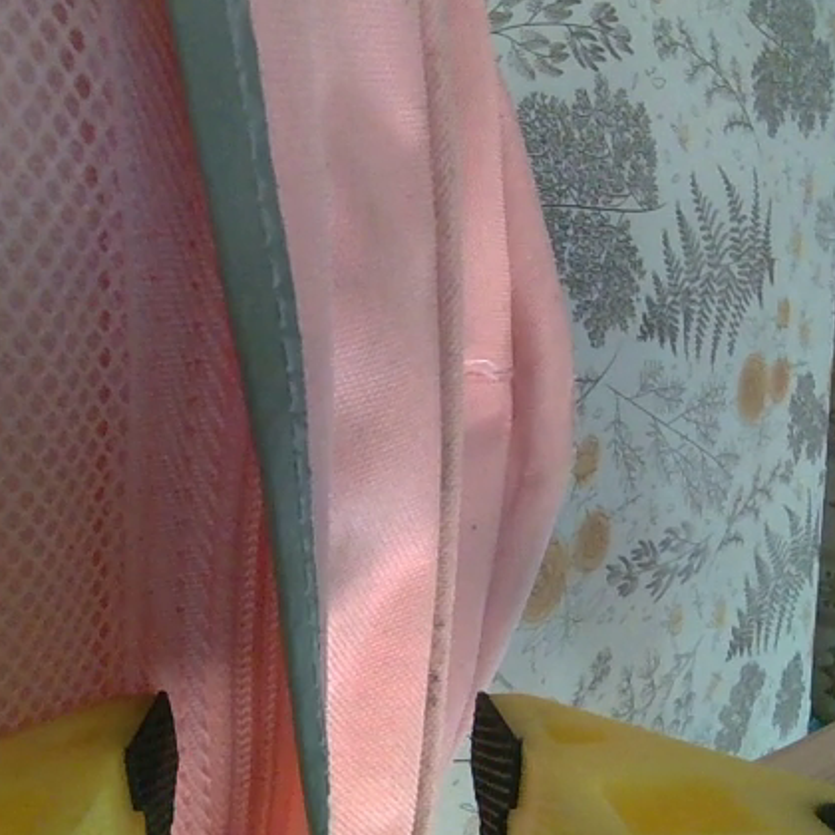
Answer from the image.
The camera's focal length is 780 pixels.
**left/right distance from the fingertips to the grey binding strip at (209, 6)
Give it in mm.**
Left by 12 mm

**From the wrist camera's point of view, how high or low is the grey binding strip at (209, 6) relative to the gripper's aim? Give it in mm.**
Up by 78 mm

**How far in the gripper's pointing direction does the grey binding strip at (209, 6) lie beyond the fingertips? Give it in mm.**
17 mm

